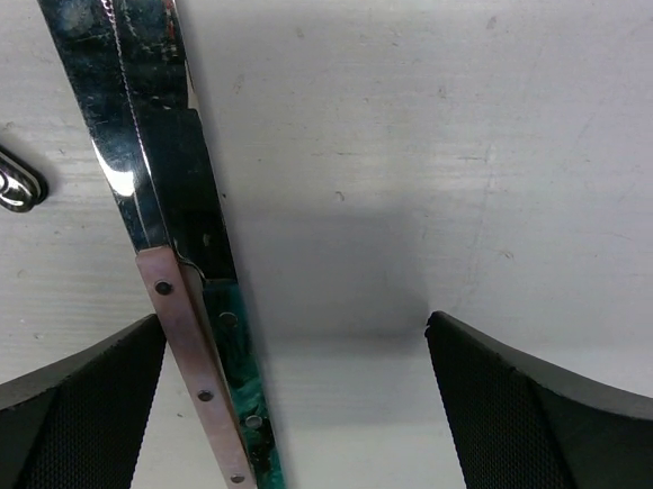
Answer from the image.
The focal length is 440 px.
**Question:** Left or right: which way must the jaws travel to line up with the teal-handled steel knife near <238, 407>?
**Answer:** left

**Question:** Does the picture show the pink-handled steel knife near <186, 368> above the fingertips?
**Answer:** no

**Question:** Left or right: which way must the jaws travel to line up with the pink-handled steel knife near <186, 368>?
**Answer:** left

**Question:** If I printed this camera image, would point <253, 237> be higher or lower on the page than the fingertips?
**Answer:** higher

